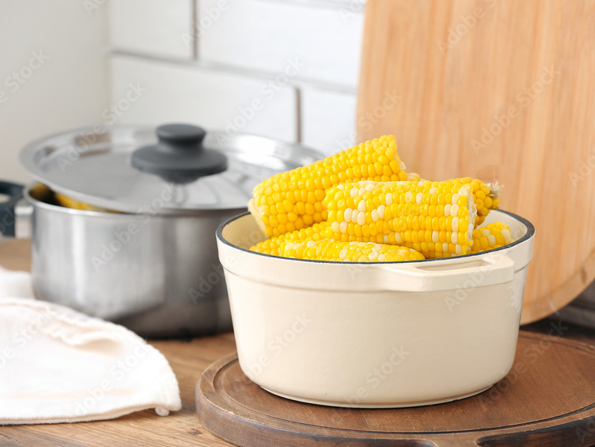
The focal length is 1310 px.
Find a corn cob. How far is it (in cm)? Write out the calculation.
Position in the image: (314, 180)
Endpoints: (254, 216), (396, 149)
Size in the image = sqrt((396 - 254)**2 + (216 - 149)**2) = 157 px
Actual size ~ 10.4 cm
Depth = focal length * actual size / size in the image = 1310 * 10.4 / 157 = 86.8 cm
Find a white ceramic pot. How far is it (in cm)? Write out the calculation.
Position in the image: (376, 322)
Endpoints: (232, 320), (519, 322)
Size in the image = sqrt((519 - 232)**2 + (322 - 320)**2) = 287 px
Actual size ~ 18.1 cm
Depth = focal length * actual size / size in the image = 1310 * 18.1 / 287 = 82.6 cm
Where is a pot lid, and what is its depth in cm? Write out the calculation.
Position in the image: (159, 166)
Endpoints: (21, 161), (323, 156)
Size in the image = sqrt((323 - 21)**2 + (161 - 156)**2) = 302 px
Actual size ~ 24.1 cm
Depth = focal length * actual size / size in the image = 1310 * 24.1 / 302 = 104.5 cm
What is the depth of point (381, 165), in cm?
87.5
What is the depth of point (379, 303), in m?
0.81
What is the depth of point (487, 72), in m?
1.01
